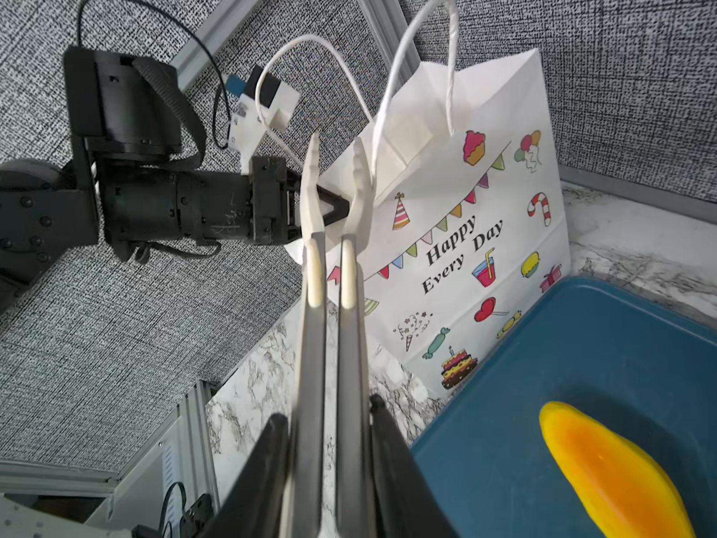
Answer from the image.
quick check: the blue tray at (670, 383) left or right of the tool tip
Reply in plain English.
Pretty sure it's right.

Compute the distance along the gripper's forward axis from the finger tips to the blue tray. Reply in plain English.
That'd be 137 millimeters.

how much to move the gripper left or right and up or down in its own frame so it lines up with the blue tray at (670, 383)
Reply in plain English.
It's 309 millimeters right and 126 millimeters down.

